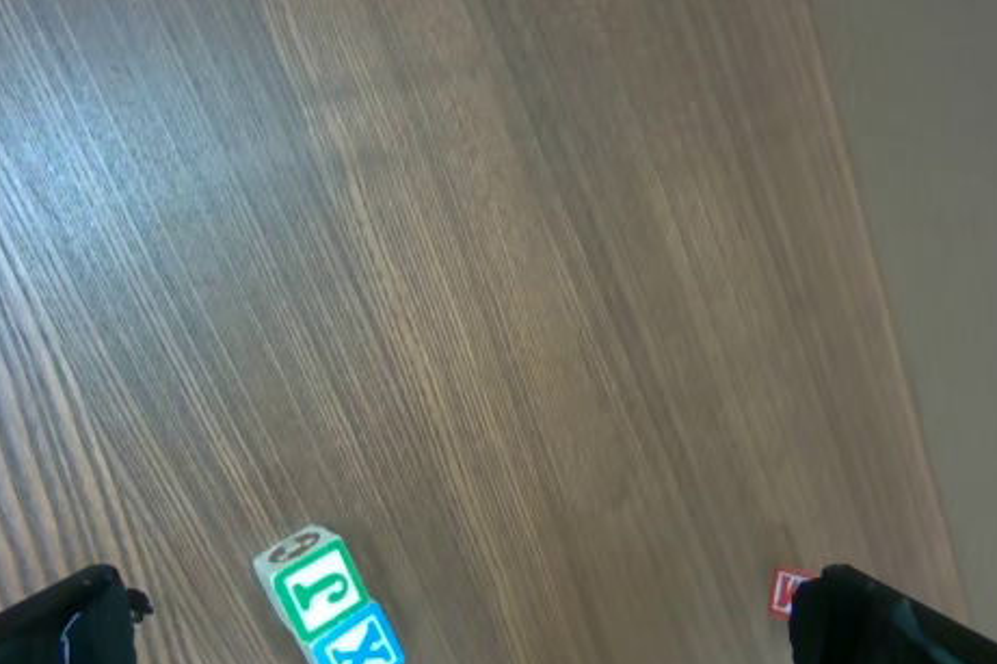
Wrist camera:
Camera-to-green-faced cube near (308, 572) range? approximately 25.8 centimeters
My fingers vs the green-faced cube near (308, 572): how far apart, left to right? 6.1 centimeters left
